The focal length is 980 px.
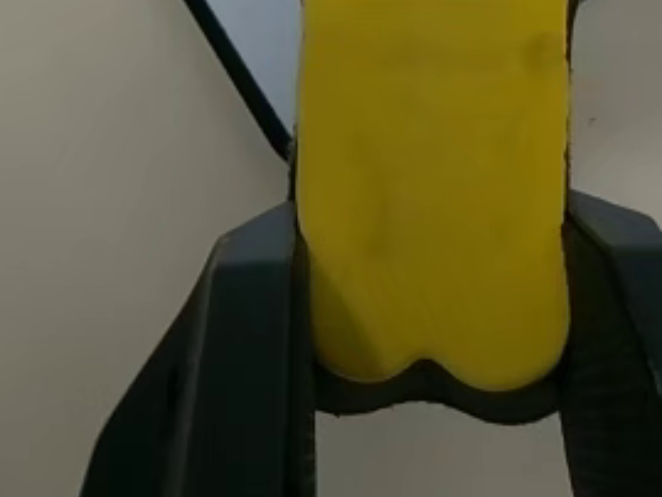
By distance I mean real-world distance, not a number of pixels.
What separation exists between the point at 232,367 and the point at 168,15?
16.0 centimetres

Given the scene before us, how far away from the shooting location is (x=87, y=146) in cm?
20.6

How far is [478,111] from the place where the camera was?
0.088 m

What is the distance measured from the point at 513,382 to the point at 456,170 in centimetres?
1.9

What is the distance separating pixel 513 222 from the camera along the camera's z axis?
0.288 ft

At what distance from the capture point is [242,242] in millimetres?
87

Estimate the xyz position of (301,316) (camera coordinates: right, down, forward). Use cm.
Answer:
(-0.2, 0.5, 7.9)

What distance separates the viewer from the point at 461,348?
87mm

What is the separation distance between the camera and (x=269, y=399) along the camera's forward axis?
68 mm

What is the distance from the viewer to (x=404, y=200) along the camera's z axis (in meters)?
0.088

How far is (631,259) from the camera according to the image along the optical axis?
0.081 metres

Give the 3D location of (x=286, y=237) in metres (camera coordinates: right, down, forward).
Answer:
(-0.004, -0.001, 0.088)

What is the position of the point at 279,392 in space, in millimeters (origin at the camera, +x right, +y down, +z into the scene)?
(-4, 10, 68)

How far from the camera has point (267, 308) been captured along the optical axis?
0.076 metres

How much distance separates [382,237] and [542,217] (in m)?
0.015
